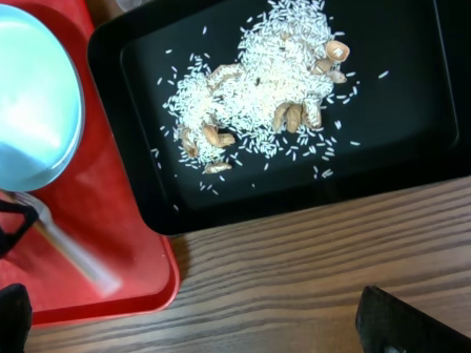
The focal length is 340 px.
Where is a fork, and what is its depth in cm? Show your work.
Location: (104, 278)
Endpoints: (16, 192), (115, 291)
Size in the image = sqrt((115 - 16)**2 + (291 - 192)**2) = 140 px
Physical size ~ 15.8 cm
Depth = focal length * physical size / size in the image = 340 * 15.8 / 140 = 38.4 cm
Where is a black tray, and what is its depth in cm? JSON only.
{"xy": [422, 118], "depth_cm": 25.8}
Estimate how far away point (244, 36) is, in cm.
27.9
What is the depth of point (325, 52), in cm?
26.2
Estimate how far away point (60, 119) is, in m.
0.346
